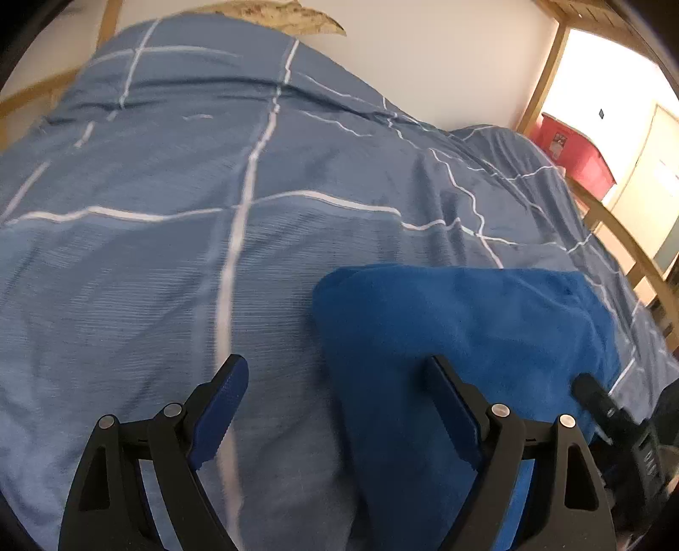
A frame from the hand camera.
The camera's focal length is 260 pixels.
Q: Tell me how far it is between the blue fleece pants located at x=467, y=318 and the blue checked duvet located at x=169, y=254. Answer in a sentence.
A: From the blue fleece pants located at x=467, y=318 to the blue checked duvet located at x=169, y=254 it is 182 mm.
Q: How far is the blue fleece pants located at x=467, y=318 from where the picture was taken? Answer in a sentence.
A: From the viewpoint of this photo, the blue fleece pants located at x=467, y=318 are 120 mm away.
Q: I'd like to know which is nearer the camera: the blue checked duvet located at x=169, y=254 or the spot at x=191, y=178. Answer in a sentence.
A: Depth-wise, of the blue checked duvet located at x=169, y=254 and the spot at x=191, y=178, the nearer is the blue checked duvet located at x=169, y=254.
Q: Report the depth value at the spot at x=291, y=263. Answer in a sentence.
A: From the look of it, the spot at x=291, y=263 is 174 mm from the camera.
